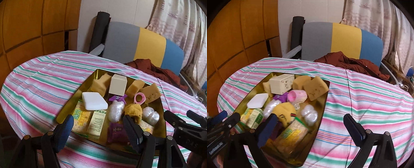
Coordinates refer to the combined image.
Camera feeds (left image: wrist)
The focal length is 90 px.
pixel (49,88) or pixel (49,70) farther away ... pixel (49,70)
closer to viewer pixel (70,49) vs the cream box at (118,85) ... cream box at (118,85)
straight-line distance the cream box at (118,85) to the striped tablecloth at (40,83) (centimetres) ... 31.6
